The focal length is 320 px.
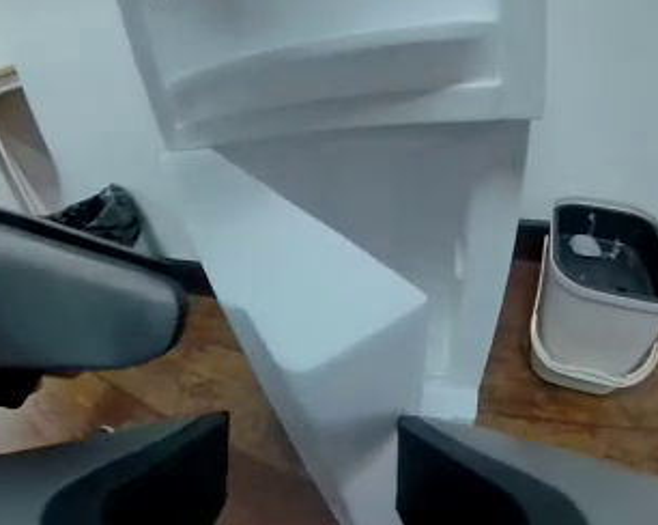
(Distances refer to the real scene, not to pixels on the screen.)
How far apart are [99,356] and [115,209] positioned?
0.59 metres

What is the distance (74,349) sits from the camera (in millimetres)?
63

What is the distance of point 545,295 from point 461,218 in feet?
0.66

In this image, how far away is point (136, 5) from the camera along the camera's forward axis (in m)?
0.18

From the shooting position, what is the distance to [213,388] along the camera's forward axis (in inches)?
19.54

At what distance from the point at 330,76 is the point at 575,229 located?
18.23 inches

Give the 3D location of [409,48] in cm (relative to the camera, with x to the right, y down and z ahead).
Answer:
(4.2, -10.9, 14.4)

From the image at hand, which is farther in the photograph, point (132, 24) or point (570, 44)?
point (570, 44)

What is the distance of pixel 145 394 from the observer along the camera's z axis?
504 mm

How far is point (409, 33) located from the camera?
0.452 ft

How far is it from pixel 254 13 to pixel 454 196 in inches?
7.88

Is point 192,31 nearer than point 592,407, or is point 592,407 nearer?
point 192,31

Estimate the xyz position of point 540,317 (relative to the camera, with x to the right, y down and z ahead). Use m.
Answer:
(0.267, 0.070, 0.366)

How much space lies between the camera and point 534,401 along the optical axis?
369 mm

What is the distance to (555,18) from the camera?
0.33 m

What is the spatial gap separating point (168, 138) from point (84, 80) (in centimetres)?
44.8

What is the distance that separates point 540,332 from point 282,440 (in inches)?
14.51

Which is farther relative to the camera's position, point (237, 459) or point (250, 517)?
point (237, 459)

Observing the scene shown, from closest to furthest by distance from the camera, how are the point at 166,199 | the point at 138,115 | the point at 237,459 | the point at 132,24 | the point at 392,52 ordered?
1. the point at 392,52
2. the point at 132,24
3. the point at 237,459
4. the point at 138,115
5. the point at 166,199

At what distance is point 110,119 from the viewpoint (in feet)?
1.64

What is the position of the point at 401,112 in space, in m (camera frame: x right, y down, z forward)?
(0.043, -0.088, 0.179)

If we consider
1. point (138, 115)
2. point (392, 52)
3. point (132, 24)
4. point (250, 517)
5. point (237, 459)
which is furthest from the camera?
point (138, 115)

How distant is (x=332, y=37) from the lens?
0.471 ft
